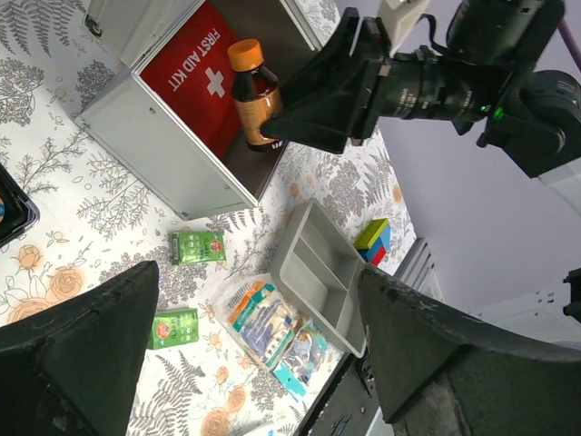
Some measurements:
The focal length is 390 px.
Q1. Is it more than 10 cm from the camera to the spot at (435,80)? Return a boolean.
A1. True

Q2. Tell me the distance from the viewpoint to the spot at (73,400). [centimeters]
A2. Around 7.9 cm

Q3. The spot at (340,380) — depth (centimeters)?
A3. Around 63.1 cm

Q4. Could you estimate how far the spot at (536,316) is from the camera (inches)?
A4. Around 19.9 in

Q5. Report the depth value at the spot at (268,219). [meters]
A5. Around 0.551 m

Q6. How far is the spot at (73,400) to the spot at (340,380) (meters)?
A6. Around 0.608 m

